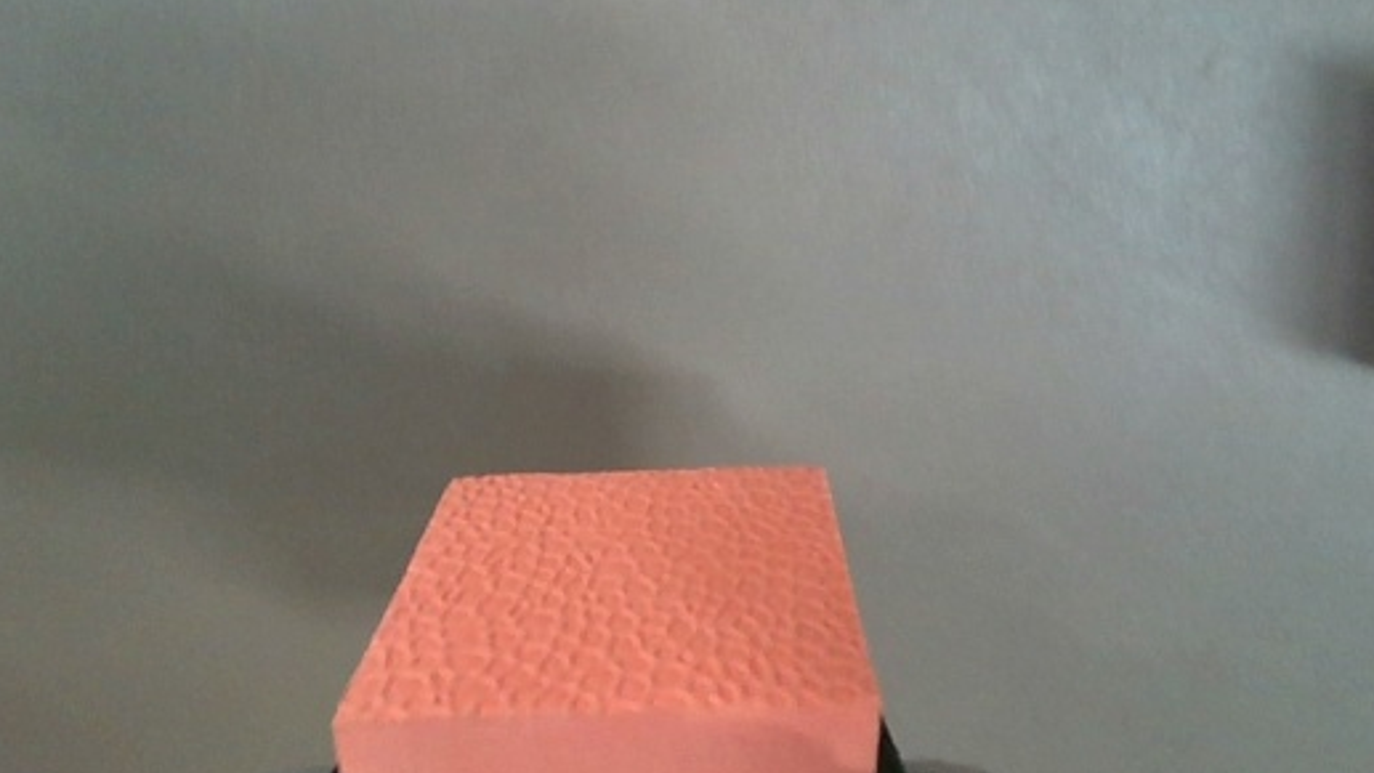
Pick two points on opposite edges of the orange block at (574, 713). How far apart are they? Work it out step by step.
Real size ≈ 5.7 cm
Edges: (338, 713), (878, 713)
Size in the image = 878 - 338 = 540 px
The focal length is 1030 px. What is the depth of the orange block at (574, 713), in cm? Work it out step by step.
Depth = focal length × real size / size in the image = 1030 × 5.7 / 540 = 10.9 cm
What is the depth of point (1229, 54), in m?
0.205
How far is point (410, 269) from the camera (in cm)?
21.8
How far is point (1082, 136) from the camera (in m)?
0.209
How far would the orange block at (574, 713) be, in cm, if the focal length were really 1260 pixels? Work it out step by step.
Depth = focal length × real size / size in the image = 1260 × 5.7 / 540 = 13.3 cm
